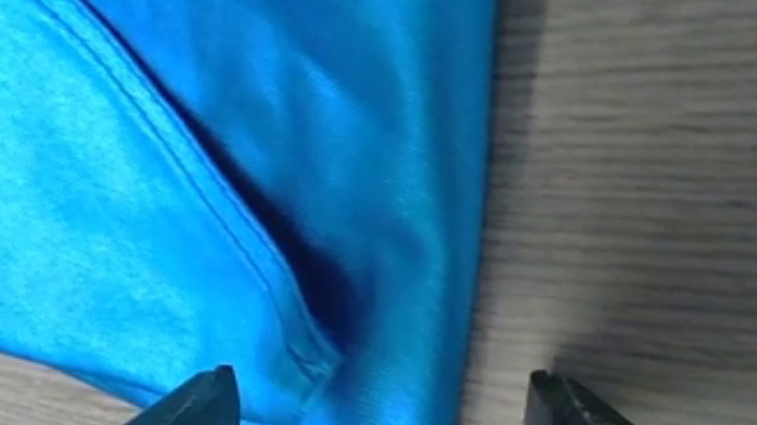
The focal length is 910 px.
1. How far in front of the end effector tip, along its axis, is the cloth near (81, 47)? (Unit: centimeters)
6 centimeters.
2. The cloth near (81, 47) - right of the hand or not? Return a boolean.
False
